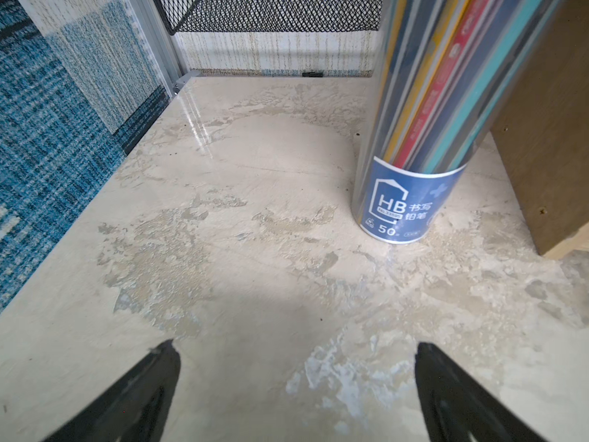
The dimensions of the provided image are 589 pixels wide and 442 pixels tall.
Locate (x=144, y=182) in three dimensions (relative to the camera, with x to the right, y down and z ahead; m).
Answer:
(-0.157, -0.038, 0.262)

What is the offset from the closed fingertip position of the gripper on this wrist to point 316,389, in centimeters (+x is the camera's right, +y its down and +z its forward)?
(1.1, 4.5, 5.1)

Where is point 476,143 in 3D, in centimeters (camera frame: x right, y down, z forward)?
(9.8, -3.9, 13.0)

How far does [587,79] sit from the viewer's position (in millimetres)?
156

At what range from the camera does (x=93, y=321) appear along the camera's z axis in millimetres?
184

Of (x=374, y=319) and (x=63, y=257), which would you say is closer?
(x=374, y=319)

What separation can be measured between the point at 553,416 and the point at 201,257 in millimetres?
237

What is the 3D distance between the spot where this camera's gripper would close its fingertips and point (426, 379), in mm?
51

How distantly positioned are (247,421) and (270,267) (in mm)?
89

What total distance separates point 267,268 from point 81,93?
312mm

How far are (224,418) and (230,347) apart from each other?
3.5 cm

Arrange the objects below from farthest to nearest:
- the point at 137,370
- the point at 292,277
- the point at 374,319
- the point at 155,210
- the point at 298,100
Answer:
the point at 298,100
the point at 155,210
the point at 292,277
the point at 374,319
the point at 137,370

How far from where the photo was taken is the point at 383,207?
6.72 inches

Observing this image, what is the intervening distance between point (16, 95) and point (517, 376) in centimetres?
45.4

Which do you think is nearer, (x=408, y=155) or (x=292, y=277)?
(x=408, y=155)

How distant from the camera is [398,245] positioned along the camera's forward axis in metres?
0.195

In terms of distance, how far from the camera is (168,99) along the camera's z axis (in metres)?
0.427

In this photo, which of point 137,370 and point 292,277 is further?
point 292,277

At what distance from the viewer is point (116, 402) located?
68mm

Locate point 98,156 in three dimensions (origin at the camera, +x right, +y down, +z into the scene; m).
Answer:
(-0.255, -0.079, 0.326)

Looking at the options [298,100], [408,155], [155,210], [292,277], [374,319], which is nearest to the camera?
[408,155]

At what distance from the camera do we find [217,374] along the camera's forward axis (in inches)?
6.19

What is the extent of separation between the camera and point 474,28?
87 millimetres

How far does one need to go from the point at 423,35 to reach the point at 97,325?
253 mm

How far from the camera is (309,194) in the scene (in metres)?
0.233

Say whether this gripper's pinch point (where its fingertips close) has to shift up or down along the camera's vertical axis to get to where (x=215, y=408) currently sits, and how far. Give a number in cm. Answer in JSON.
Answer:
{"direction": "down", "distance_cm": 5.4}

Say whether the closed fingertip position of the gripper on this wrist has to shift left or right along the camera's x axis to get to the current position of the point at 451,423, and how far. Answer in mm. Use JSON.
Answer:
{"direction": "right", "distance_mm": 50}
